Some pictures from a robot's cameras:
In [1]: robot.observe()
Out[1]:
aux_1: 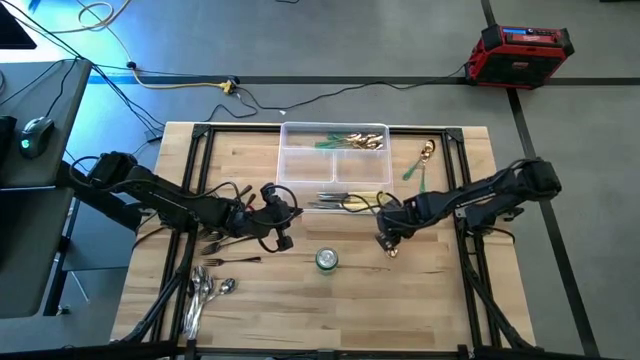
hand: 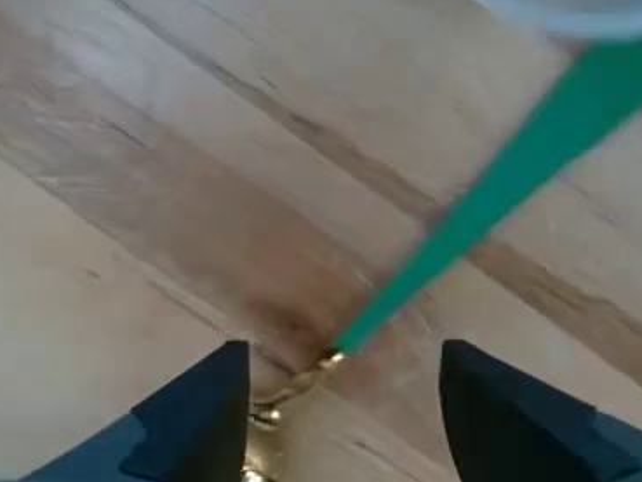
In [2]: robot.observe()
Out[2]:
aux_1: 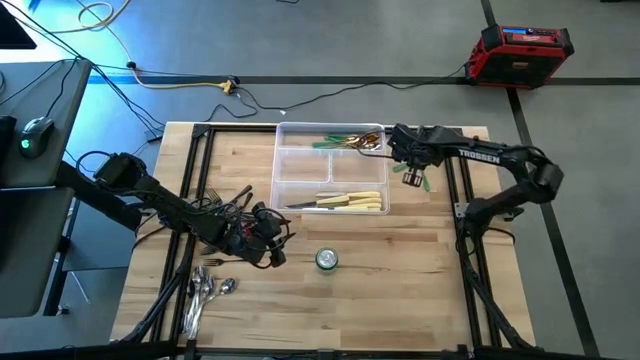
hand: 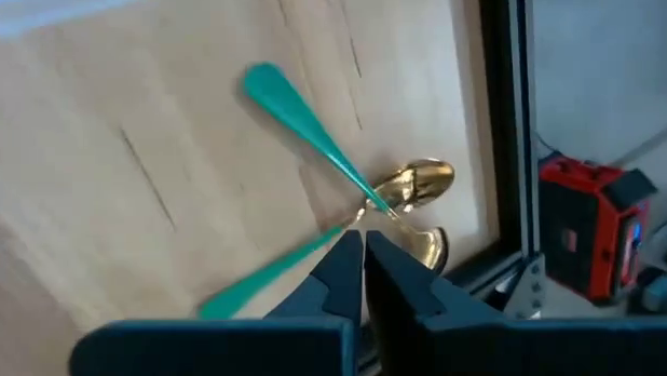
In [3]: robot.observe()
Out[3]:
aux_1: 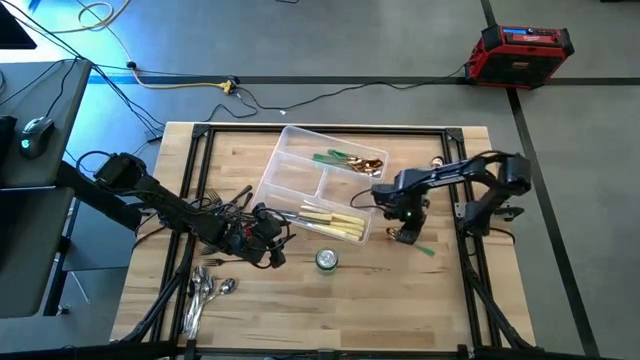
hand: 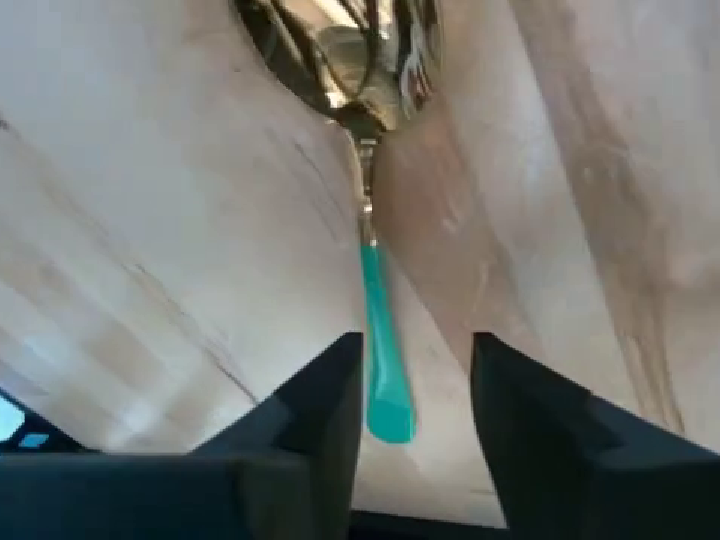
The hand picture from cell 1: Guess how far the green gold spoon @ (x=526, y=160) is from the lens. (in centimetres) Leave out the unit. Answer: 11.8
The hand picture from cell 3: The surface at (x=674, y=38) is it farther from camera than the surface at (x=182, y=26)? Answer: no
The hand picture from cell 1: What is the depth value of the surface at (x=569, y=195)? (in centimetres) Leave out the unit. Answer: 11.9
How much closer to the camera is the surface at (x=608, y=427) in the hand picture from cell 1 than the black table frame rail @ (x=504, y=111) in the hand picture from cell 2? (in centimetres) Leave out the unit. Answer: 16.4
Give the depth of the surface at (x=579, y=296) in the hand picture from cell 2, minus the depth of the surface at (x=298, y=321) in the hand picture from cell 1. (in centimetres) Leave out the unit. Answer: 151.0
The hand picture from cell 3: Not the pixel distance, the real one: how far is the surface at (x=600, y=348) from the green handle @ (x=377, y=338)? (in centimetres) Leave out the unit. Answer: 5.8
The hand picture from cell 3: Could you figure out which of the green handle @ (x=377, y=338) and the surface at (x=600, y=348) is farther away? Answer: green handle @ (x=377, y=338)
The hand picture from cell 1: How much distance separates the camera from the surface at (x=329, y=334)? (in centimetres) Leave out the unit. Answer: 12.9
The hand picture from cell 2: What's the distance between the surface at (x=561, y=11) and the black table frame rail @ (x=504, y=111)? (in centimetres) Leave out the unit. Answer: 159.8
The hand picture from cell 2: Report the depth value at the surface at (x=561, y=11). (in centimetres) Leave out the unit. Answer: 142.8
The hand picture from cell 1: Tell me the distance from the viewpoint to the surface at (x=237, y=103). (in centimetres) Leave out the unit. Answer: 12.0
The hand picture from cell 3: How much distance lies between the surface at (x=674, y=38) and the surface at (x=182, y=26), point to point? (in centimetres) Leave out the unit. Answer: 8.6
